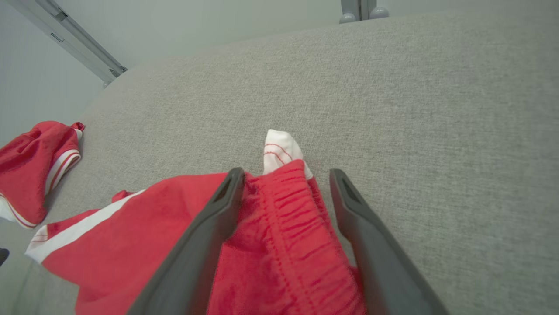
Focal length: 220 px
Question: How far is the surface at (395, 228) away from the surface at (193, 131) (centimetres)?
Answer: 20.1 cm

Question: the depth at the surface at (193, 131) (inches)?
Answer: 9.0 in, roughly.

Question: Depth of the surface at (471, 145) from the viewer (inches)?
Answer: Looks like 4.9 in.

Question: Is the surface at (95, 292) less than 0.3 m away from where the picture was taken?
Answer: yes

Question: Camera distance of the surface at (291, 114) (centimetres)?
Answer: 18.8 cm.

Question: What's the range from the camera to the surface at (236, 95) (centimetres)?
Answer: It's 23.5 cm away.

